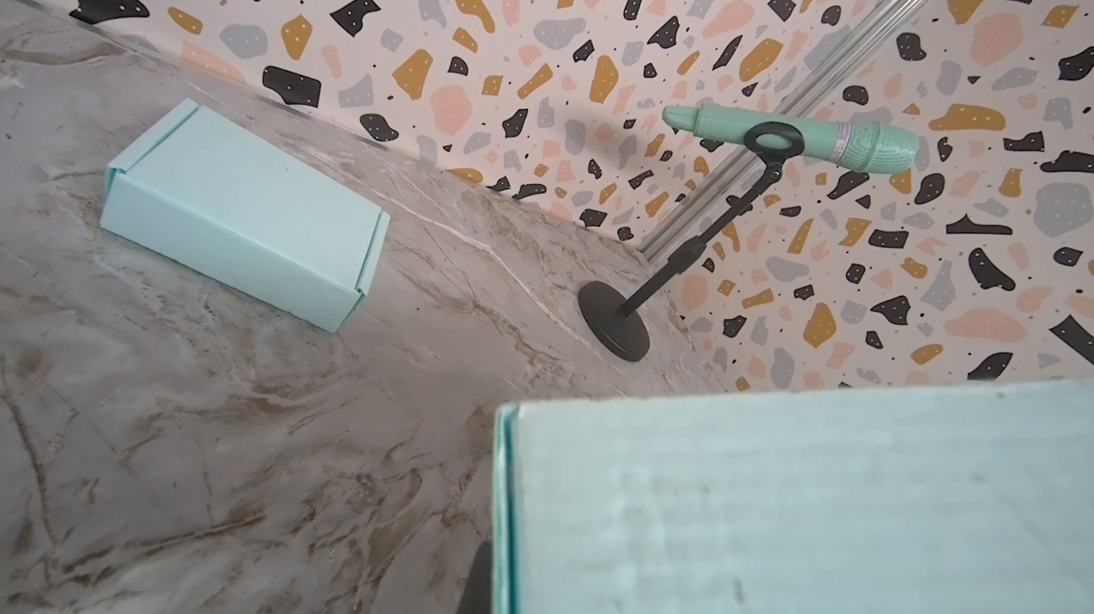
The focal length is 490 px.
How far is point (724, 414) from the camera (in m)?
0.08
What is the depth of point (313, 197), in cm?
36.3
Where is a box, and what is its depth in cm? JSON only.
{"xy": [208, 194], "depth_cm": 30.4}
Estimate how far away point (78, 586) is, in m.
0.20
